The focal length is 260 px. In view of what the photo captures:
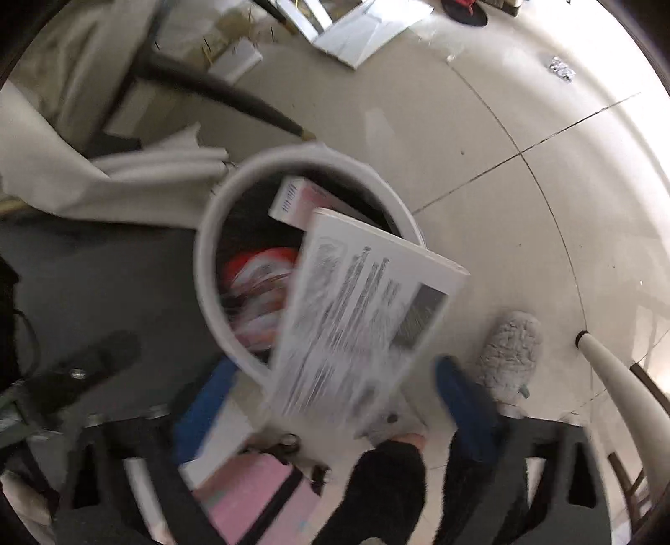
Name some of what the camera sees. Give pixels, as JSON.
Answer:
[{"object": "red packet", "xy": [256, 289]}, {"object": "printed box", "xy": [360, 319]}]

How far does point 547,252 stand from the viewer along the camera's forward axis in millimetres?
336

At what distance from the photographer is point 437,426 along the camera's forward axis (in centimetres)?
47.4

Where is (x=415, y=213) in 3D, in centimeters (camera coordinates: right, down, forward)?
(14.2, -12.1, 41.4)

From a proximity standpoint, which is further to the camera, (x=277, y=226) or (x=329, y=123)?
(x=329, y=123)

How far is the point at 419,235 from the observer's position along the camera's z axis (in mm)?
174

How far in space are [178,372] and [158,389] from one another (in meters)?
0.06

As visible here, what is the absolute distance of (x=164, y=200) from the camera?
1.133ft

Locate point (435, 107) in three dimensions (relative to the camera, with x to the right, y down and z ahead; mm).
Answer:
(182, -312, 352)

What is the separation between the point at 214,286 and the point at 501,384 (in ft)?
1.64

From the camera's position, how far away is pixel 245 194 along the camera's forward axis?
249 mm

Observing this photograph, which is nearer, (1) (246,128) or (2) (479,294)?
(2) (479,294)

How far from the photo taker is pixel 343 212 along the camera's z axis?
0.27 meters

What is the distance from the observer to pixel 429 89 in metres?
0.34

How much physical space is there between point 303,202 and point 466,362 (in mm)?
410

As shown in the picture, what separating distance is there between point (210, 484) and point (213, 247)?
22.66 inches

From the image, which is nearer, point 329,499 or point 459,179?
point 459,179

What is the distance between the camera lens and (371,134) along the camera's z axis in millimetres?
406
